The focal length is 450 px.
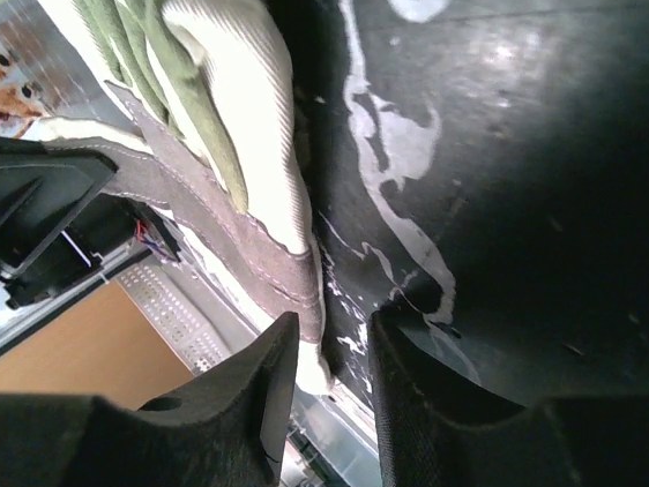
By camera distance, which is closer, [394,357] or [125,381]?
[394,357]

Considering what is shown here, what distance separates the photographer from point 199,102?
117 mm

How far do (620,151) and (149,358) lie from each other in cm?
130.2

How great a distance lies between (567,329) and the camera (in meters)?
0.078

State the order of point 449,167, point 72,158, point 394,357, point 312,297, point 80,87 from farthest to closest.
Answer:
point 80,87
point 72,158
point 312,297
point 394,357
point 449,167

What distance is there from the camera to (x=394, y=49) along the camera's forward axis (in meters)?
0.070

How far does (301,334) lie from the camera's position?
7.52 inches

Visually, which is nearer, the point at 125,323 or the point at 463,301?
the point at 463,301

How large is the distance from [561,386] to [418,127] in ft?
0.198

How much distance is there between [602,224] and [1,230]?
0.941ft

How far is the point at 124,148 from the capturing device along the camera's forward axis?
0.797 ft

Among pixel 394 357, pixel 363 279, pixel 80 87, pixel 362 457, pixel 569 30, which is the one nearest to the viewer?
pixel 569 30

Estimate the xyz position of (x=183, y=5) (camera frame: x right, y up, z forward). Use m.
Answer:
(-0.028, 0.047, 0.091)

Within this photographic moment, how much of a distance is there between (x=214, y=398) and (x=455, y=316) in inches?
2.35

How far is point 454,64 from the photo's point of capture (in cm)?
6.3

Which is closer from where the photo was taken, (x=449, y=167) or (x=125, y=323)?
(x=449, y=167)

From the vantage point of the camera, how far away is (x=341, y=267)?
14.8 cm

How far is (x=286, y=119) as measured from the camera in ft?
0.321

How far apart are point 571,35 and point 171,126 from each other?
14.1 centimetres

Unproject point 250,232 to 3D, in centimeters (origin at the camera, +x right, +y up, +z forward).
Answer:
(-2.5, 0.4, 15.6)

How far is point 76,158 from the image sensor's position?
9.53 inches

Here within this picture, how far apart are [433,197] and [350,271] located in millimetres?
62

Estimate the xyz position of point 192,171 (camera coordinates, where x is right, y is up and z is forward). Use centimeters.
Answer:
(-5.1, 2.8, 17.8)
